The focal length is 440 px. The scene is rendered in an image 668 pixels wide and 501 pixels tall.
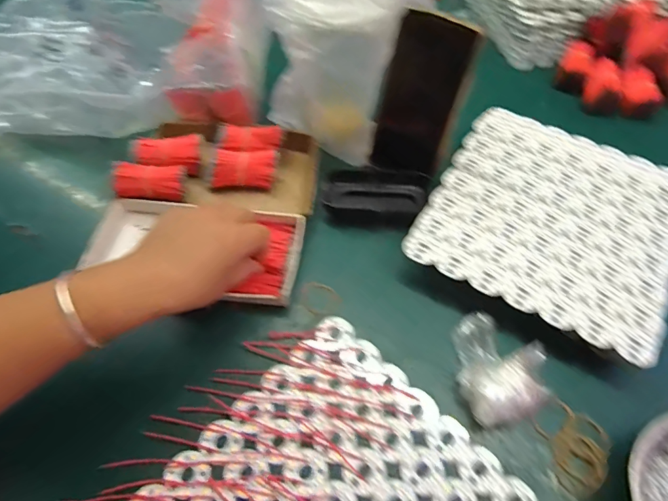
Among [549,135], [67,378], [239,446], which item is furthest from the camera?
[549,135]

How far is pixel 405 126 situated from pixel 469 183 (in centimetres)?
19.2

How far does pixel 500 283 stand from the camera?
37.1 centimetres

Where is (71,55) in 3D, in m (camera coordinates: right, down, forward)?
(-0.318, -0.237, 0.541)

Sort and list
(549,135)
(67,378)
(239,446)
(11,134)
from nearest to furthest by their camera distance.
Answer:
(239,446)
(67,378)
(549,135)
(11,134)

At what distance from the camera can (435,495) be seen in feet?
1.037

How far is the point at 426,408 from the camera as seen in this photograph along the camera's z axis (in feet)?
1.144

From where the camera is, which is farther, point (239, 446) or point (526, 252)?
point (526, 252)

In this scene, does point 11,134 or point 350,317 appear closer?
point 350,317

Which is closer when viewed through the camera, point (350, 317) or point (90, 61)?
point (350, 317)

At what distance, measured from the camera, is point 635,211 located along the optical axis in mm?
409

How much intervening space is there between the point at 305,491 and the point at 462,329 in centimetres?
18.1

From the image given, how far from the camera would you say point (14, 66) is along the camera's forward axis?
526mm

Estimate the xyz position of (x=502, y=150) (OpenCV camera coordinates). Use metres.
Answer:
(0.179, -0.106, 0.453)

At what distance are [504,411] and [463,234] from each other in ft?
0.510

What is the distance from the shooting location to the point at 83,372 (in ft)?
1.255

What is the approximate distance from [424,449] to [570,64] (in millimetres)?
512

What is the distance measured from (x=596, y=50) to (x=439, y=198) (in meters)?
0.335

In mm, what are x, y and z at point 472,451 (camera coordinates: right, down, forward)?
(107, 155, 332)

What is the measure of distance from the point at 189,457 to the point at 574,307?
0.328 metres

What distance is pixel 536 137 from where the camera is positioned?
464mm

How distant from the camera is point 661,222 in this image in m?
0.402

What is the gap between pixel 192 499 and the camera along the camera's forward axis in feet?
1.041
